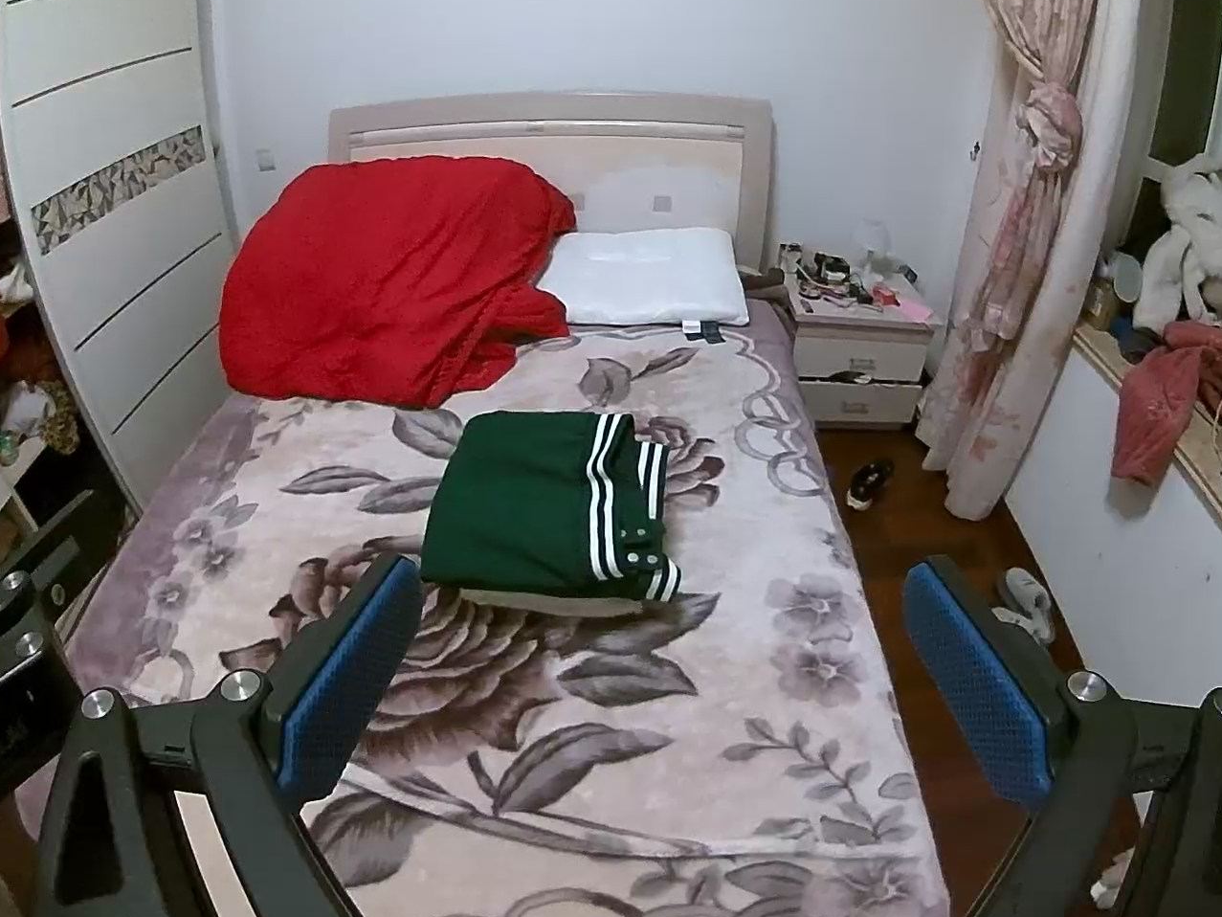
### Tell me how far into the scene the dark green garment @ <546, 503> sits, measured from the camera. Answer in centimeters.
95.4 cm

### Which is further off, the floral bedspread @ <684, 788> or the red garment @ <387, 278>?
the red garment

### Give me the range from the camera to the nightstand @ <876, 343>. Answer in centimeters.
184.7 cm

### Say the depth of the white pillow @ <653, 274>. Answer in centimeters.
169.3 cm

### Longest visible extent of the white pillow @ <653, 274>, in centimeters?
60.6 cm

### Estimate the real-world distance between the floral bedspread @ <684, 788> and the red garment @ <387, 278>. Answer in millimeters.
1269 mm

